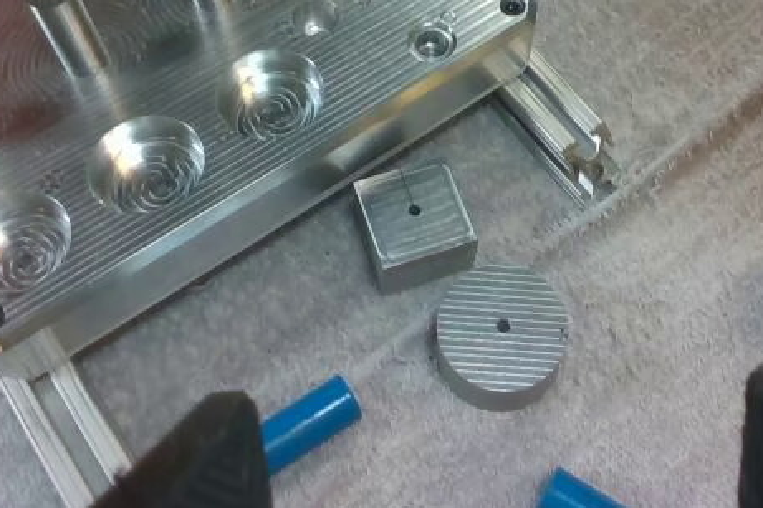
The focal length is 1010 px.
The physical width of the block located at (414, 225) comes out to 4.2 centimeters.
